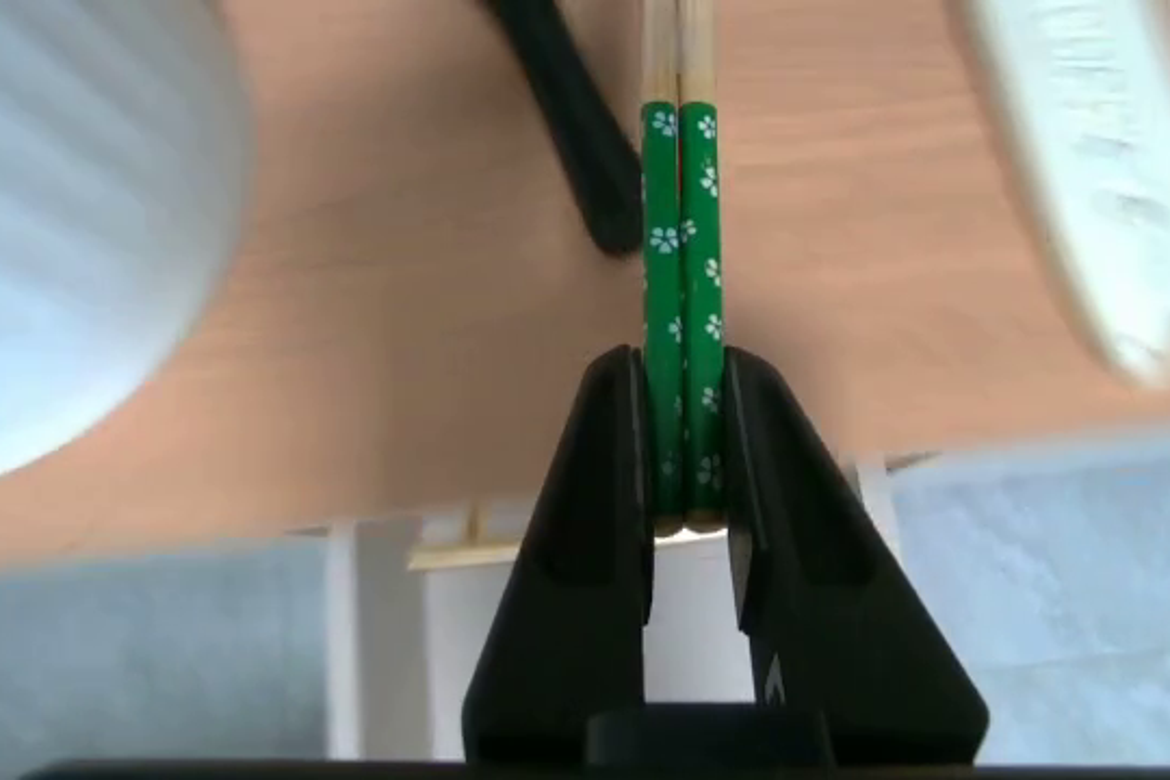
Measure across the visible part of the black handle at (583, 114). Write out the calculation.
Physical size ≈ 1.7 cm
Edges: (550, 130), (606, 105)
Size in the image = √((606 − 550)² + (130 − 105)²) = 61 px
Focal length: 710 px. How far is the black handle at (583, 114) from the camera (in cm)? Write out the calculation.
Distance = focal length × physical size / size in the image = 710 × 1.7 / 61 = 19.8 cm
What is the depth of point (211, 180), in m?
0.193
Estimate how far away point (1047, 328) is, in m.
0.170
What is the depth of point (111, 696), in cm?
90.2
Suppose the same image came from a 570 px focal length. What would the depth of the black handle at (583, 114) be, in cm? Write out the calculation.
Distance = focal length × physical size / size in the image = 570 × 1.7 / 61 = 15.9 cm
